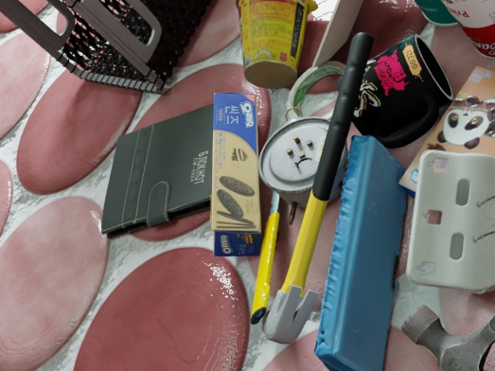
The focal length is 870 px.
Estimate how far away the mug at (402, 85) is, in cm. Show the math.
Edge pixels: (353, 123), (442, 69)
True span across the view ≈ 11.1 cm
Span in the image = sqrt((442 - 353)^2 + (123 - 69)^2) = 104 px
Depth = focal length * true span / span in the image = 870 * 11.1 / 104 = 92.9 cm
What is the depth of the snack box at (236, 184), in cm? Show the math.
Edge pixels: (237, 93), (236, 256)
True span across the view ≈ 19.2 cm
Span in the image = sqrt((237 - 236)^2 + (256 - 93)^2) = 163 px
Depth = focal length * true span / span in the image = 870 * 19.2 / 163 = 102.5 cm
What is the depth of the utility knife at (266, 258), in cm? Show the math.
Edge pixels: (278, 193), (256, 324)
True span across the view ≈ 14.5 cm
Span in the image = sqrt((278 - 256)^2 + (324 - 193)^2) = 133 px
Depth = focal length * true span / span in the image = 870 * 14.5 / 133 = 94.8 cm
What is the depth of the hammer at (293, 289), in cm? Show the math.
Edge pixels: (373, 41), (281, 343)
True span across the view ≈ 31.6 cm
Span in the image = sqrt((373 - 281)^2 + (343 - 41)^2) = 316 px
Depth = focal length * true span / span in the image = 870 * 31.6 / 316 = 87.0 cm
